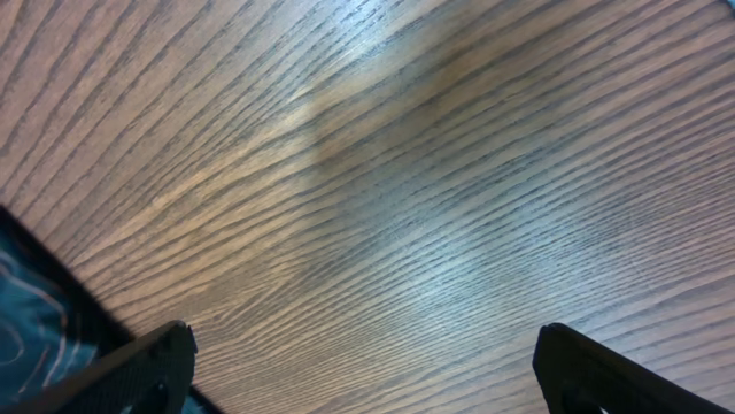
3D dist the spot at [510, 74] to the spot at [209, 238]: 16.2 cm
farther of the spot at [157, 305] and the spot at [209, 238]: The spot at [157, 305]
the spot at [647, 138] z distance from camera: 14.3 cm
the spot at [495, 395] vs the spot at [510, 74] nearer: The spot at [510, 74]
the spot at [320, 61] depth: 14.7 cm
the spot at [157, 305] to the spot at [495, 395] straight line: 20.9 cm
